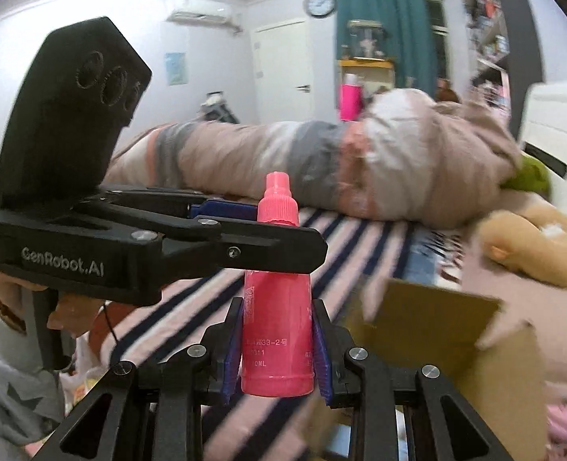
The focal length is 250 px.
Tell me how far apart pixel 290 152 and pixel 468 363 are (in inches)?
25.05

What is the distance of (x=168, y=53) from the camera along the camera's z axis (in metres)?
1.971

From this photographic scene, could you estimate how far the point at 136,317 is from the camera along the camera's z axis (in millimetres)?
382

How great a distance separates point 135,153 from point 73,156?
943mm

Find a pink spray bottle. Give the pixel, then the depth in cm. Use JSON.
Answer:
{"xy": [277, 315], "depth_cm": 9.5}

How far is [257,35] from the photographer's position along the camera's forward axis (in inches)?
108.61

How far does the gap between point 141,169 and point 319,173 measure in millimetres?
680

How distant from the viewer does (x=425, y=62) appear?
6.244 ft

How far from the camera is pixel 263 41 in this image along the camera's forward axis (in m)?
2.789

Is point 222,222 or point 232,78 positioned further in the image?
point 232,78

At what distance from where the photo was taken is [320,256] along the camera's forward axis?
9.4 cm

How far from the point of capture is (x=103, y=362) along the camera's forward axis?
1.002ft

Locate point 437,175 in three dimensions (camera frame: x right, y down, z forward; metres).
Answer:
(0.363, -0.133, 0.491)

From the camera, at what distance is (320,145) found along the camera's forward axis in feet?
2.136

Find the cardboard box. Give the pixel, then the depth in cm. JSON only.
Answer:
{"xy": [435, 331], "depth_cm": 20.0}

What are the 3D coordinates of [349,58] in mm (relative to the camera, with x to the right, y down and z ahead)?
(780, -1988, 2277)

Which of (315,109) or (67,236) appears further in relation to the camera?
(315,109)

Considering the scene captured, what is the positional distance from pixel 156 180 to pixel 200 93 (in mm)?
2213

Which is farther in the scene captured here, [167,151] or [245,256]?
[167,151]
